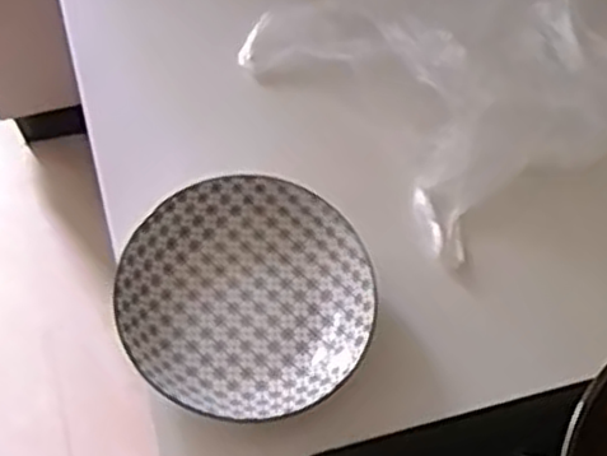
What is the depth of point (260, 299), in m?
0.70
